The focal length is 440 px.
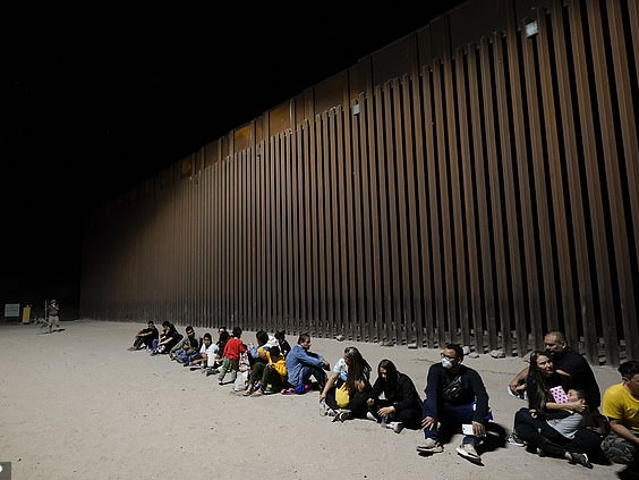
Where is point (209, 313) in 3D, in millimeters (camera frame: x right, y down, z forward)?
(-3503, 2334, 13950)

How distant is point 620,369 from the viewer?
127 inches

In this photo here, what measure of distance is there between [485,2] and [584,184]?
3489 mm

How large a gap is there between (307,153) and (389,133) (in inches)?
105

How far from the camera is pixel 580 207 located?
5.82 m

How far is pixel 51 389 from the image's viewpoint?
653cm

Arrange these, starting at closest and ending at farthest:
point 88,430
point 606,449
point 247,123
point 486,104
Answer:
point 606,449 → point 88,430 → point 486,104 → point 247,123

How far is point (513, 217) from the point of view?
6.56m

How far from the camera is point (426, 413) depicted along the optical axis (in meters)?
3.86

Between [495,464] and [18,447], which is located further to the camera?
[18,447]

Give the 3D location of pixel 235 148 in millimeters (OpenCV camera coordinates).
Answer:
(-2606, -2836, 13575)

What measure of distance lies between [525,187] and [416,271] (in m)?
2.35

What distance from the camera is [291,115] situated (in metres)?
11.4

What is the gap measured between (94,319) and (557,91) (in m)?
22.2

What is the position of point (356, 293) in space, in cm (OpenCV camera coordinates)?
(77, 111, 912)

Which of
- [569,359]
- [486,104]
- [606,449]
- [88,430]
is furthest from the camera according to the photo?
[486,104]

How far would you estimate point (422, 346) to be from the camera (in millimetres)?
7627

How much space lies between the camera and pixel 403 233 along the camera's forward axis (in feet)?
27.0

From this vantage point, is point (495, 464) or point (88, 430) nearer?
point (495, 464)

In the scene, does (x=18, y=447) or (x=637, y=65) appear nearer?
(x=18, y=447)

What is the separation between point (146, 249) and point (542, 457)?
16.8 metres

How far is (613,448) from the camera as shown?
318 cm

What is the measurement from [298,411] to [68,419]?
103 inches
